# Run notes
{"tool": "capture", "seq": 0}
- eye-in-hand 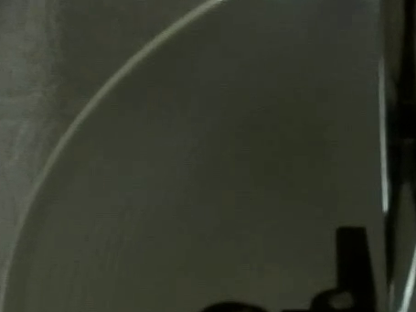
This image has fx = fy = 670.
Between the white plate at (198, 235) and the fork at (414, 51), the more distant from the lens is the white plate.
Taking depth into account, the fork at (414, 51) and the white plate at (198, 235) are 6.5 cm apart.
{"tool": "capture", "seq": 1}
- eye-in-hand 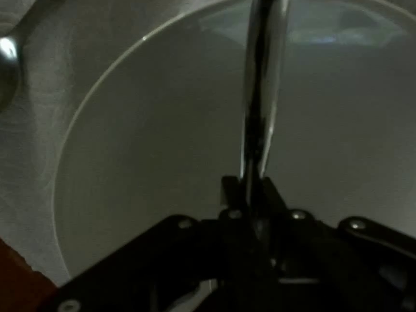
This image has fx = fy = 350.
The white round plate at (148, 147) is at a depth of 16.4 cm.
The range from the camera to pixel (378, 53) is 15.9 cm.
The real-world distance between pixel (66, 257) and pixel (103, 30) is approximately 11.4 cm.
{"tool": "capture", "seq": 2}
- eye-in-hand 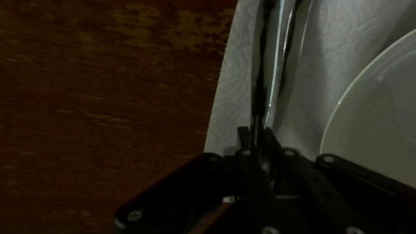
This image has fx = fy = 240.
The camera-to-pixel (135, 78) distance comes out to 20.3 cm.
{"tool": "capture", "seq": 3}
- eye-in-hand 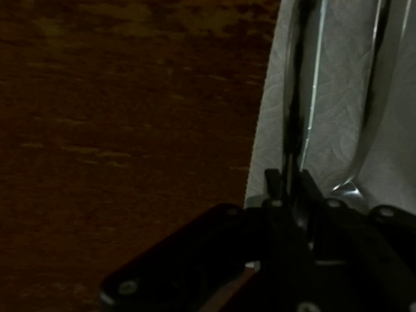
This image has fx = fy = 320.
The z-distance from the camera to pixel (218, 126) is 18.5 cm.
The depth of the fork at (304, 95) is 13.7 cm.
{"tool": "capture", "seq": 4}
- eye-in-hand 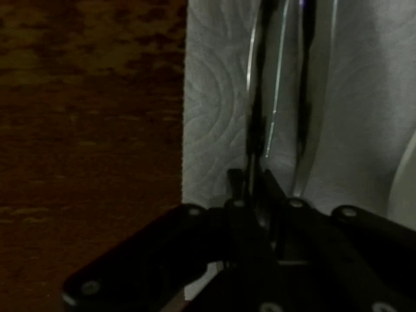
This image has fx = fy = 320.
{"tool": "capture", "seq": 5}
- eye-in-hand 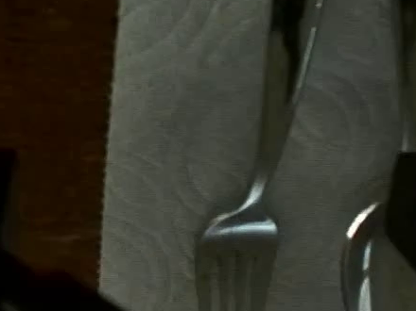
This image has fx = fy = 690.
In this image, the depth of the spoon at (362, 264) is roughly 22.2 cm.
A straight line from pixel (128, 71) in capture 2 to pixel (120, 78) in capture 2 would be 0.9 cm long.
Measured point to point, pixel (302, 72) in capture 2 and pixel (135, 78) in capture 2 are 14.6 cm apart.
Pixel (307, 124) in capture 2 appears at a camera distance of 23.6 cm.
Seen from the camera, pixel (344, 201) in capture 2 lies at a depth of 8.5 cm.
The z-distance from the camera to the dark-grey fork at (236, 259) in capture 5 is 22.1 cm.
